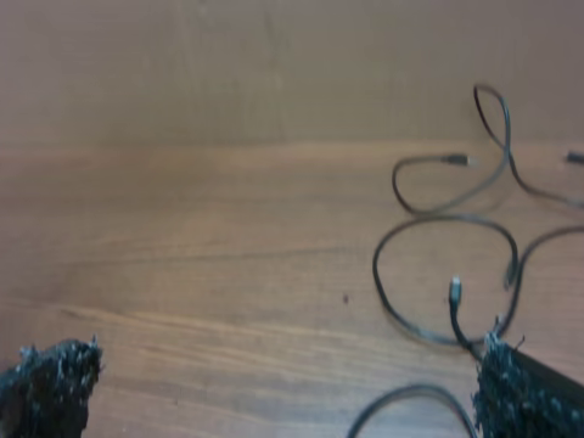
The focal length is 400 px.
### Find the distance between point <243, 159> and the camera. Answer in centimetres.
Looks like 66.2 cm.

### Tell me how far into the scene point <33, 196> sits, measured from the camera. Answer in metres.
Looks like 0.651 m.

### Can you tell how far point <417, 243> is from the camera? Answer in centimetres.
46.2 cm from the camera.

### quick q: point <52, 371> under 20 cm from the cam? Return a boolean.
true

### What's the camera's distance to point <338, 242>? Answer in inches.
18.9 in.

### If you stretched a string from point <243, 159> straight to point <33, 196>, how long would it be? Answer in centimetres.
About 35.6 cm, straight-line.

